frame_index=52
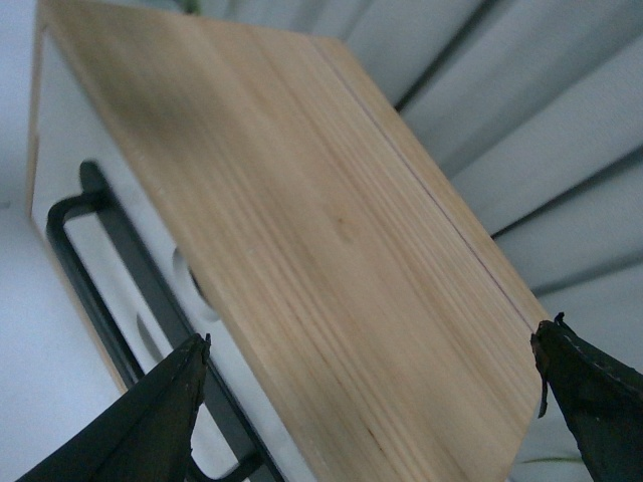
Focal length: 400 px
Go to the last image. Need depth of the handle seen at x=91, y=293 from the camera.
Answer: 18.7 centimeters.
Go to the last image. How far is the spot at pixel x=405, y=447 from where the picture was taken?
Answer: 18.7 centimeters.
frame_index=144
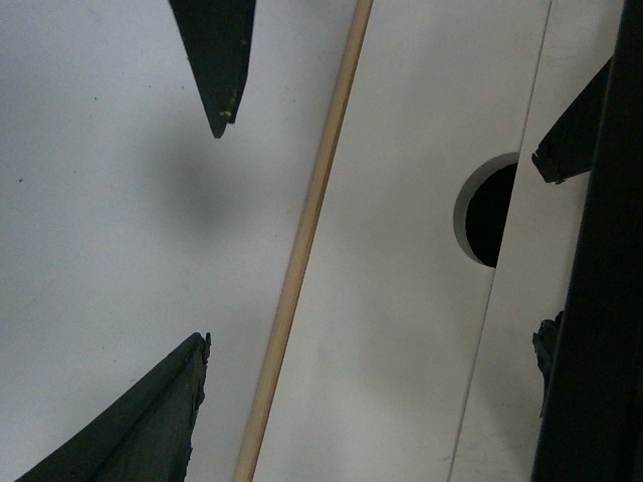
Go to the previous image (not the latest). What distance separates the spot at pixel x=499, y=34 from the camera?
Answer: 31.9 centimeters.
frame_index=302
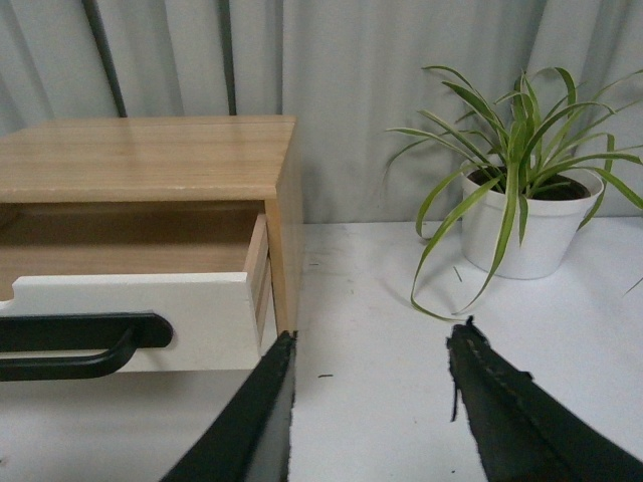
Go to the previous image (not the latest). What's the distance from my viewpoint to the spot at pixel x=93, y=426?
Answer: 7.0 centimeters.
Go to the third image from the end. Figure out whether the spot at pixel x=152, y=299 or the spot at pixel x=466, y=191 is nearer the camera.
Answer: The spot at pixel x=152, y=299.
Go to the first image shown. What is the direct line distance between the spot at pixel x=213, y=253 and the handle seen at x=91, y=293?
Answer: 6.2 centimeters.
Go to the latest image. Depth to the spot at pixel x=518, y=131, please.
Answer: 50.2 centimeters.
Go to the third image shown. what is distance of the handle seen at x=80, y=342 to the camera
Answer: 25.5 centimeters.
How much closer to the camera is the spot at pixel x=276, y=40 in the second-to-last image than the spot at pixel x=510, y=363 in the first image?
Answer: 5.8 centimeters.
